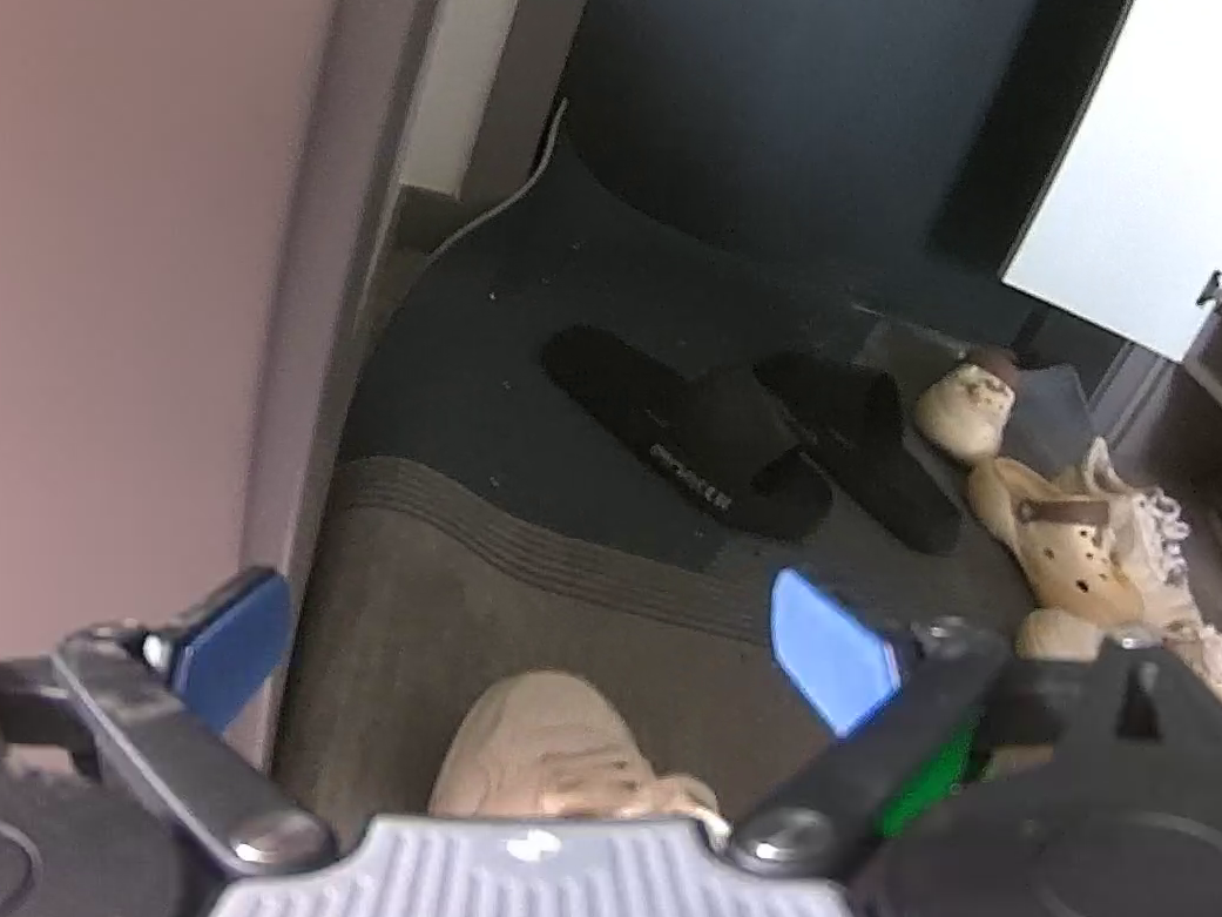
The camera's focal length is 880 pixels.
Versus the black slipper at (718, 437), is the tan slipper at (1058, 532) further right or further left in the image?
right
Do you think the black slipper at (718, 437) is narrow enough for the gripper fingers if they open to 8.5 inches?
yes
